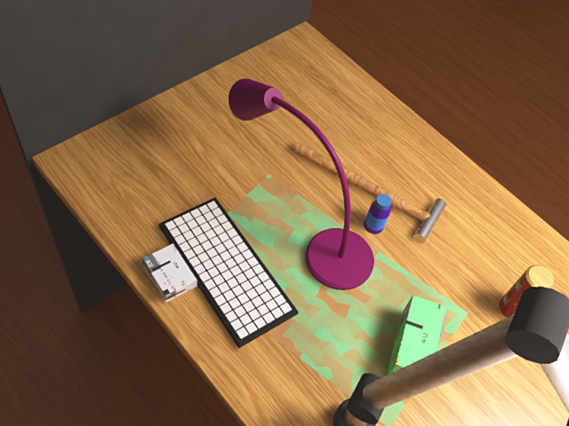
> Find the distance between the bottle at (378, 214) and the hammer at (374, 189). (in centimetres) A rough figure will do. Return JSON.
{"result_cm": 10}
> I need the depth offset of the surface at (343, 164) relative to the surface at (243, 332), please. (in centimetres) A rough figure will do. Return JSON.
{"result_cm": 27}
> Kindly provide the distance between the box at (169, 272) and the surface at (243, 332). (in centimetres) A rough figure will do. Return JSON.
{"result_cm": 18}
